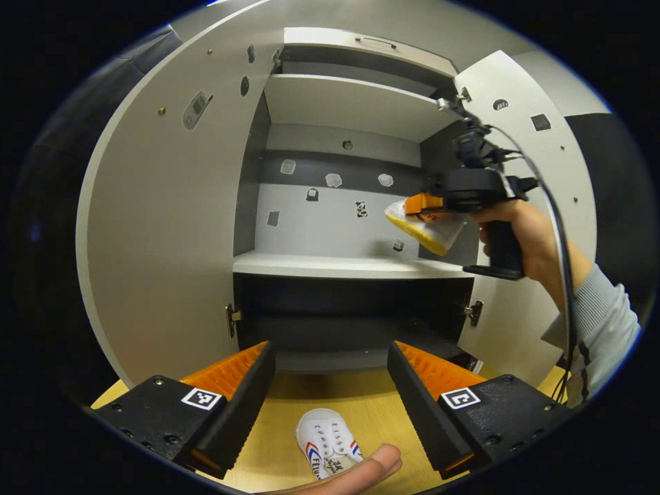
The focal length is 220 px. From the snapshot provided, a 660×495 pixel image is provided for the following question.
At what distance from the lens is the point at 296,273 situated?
0.326 metres

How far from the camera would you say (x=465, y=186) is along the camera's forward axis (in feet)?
0.638

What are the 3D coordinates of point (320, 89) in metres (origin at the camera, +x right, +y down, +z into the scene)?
(-0.023, -0.434, 0.400)

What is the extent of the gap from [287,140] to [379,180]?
0.319 m

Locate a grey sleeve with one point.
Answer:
(599, 323)

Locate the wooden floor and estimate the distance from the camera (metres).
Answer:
(283, 412), 0.305 metres

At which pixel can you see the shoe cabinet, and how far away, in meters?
[166, 227], 0.137 meters

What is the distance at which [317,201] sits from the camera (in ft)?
2.058

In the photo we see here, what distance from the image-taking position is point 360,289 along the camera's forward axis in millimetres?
619

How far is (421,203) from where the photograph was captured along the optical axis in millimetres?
299

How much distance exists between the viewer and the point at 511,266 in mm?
186

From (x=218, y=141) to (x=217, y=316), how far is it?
0.809ft

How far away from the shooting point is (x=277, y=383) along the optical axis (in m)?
0.404

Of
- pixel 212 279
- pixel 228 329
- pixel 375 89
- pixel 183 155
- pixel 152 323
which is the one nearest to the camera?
pixel 152 323

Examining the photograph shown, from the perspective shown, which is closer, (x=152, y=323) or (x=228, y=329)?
(x=152, y=323)

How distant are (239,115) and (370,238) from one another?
524mm

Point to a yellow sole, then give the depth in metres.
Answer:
[431,230], 0.313 metres

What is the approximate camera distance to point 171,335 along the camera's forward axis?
135mm

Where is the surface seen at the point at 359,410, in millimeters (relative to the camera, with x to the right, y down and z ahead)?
(59, 374, 326)

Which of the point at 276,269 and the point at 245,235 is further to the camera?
the point at 245,235

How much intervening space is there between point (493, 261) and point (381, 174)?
517 millimetres
